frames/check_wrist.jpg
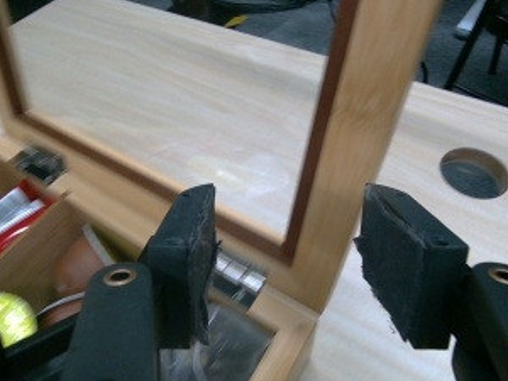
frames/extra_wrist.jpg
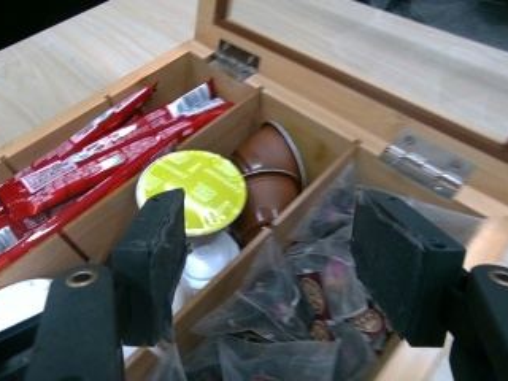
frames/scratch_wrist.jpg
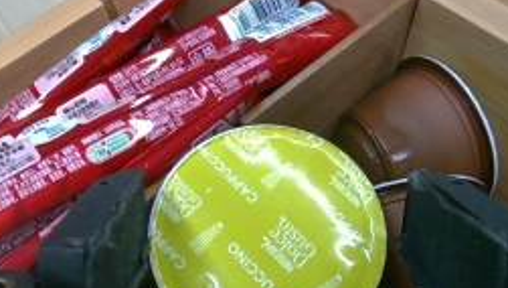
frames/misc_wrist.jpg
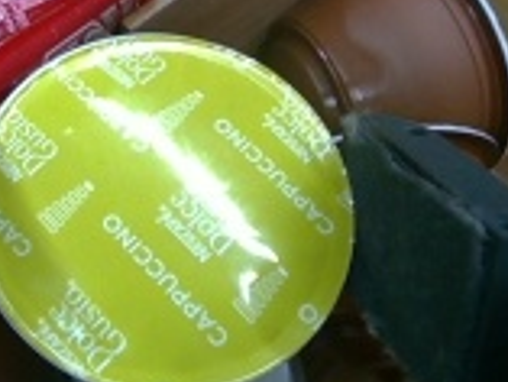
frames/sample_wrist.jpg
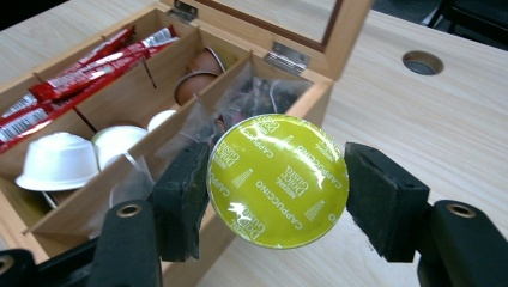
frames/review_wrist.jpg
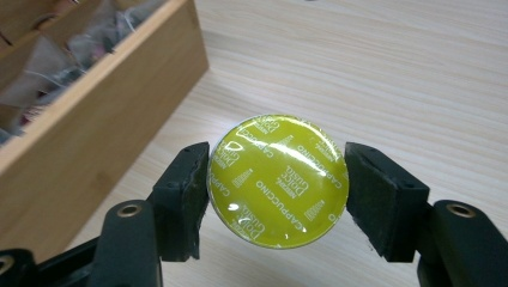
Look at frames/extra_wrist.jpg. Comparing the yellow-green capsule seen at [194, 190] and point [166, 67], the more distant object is point [166, 67].
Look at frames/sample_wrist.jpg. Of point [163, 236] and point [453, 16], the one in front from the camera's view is point [163, 236].
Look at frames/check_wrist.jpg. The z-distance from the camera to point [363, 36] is 96 mm.
